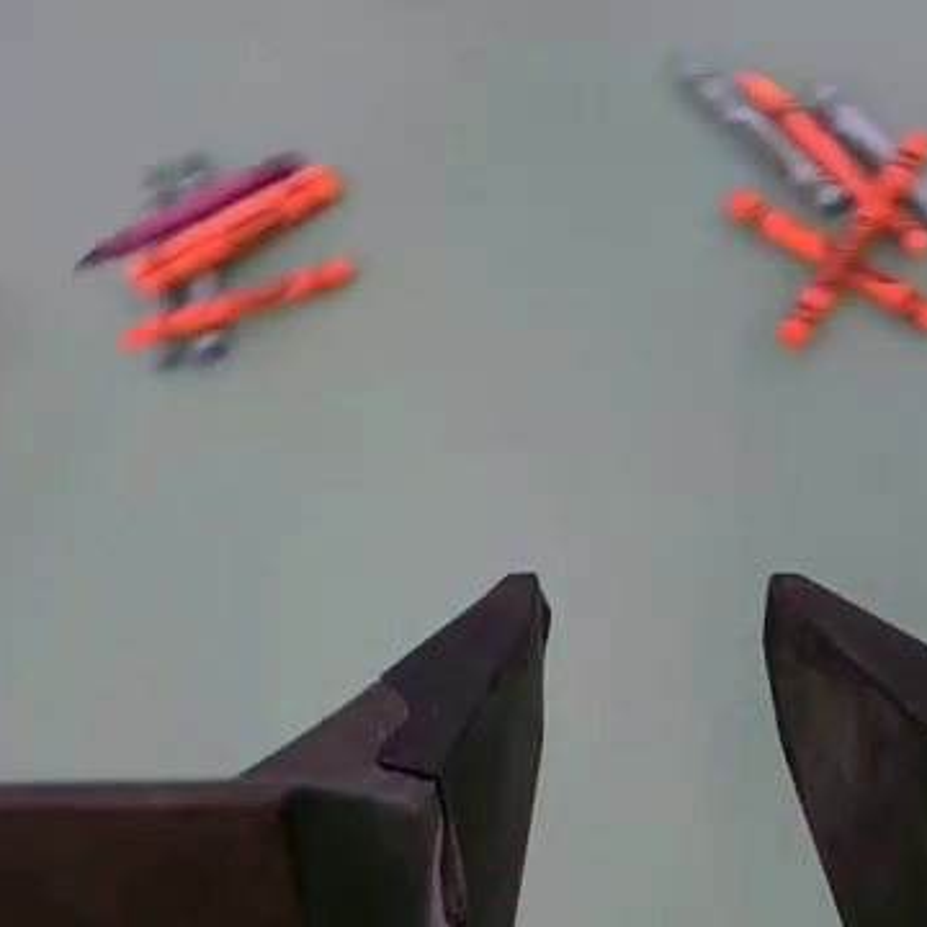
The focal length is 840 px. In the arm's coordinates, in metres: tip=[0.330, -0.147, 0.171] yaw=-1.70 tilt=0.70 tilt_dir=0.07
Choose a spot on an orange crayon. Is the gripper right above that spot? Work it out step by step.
Orange crayon: at (212, 312)
Going straight down, the gripper lands at: (702, 697)
Offset right in the image: about -0.178 m
Offset up in the image: about 0.144 m
Image right, in the arm's axes = (cos(yaw), sin(yaw)) = (cos(-1.70), sin(-1.70)) = (-0.129, -0.992)
Image up, in the arm's axes = (-sin(yaw), cos(yaw)) = (0.992, -0.129)
Move = offset right * image right + offset up * image up = -0.178 * (-0.129, -0.992) + 0.144 * (0.992, -0.129) = (0.166, 0.158) m
Goal = tip + move = (0.330, -0.147) + (0.166, 0.158) = (0.496, 0.011) m
Distance to move = sqrt(0.166^2 + 0.158^2) = 0.229 m
Lined up (within 0.02 m)? 0.229 >= 0.02, so no
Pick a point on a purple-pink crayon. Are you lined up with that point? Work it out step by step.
Purple-pink crayon: at (171, 220)
Going straight down, the gripper lands at: (702, 697)
Offset right in the image: about -0.199 m
Offset up in the image: about 0.186 m
Image right, in the arm's axes = (cos(yaw), sin(yaw)) = (cos(-1.70), sin(-1.70)) = (-0.129, -0.992)
Image up, in the arm's axes = (-sin(yaw), cos(yaw)) = (0.992, -0.129)
Move = offset right * image right + offset up * image up = -0.199 * (-0.129, -0.992) + 0.186 * (0.992, -0.129) = (0.210, 0.173) m
Goal = tip + move = (0.330, -0.147) + (0.210, 0.173) = (0.540, 0.026) m
Distance to move = sqrt(0.210^2 + 0.173^2) = 0.272 m
Lined up (within 0.02 m)? 0.272 >= 0.02, so no
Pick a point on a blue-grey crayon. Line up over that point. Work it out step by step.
Blue-grey crayon: at (858, 130)
Going straight down, the gripper lands at: (702, 697)
Offset right in the image: about 0.063 m
Offset up in the image: about 0.183 m
Image right, in the arm's axes = (cos(yaw), sin(yaw)) = (cos(-1.70), sin(-1.70)) = (-0.129, -0.992)
Image up, in the arm's axes = (-sin(yaw), cos(yaw)) = (0.992, -0.129)
Move = offset right * image right + offset up * image up = 0.063 * (-0.129, -0.992) + 0.183 * (0.992, -0.129) = (0.173, -0.086) m
Goal = tip + move = (0.330, -0.147) + (0.173, -0.086) = (0.503, -0.233) m
Distance to move = sqrt(0.173^2 + (-0.086)^2) = 0.193 m
Already lined up (within 0.02 m)? 0.193 >= 0.02, so no
